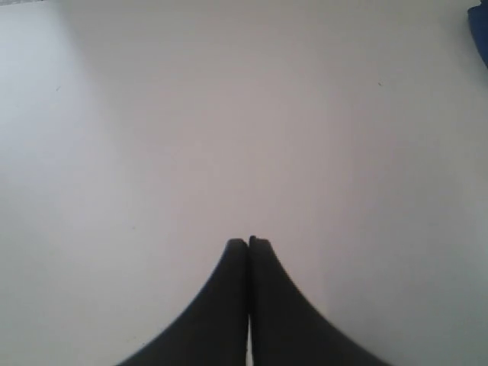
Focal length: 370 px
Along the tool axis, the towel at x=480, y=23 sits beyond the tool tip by 35 centimeters.
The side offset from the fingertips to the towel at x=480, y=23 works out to 26 centimeters to the right.
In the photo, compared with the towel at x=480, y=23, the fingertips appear lower.
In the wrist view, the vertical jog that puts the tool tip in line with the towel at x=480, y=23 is 7 centimeters up.
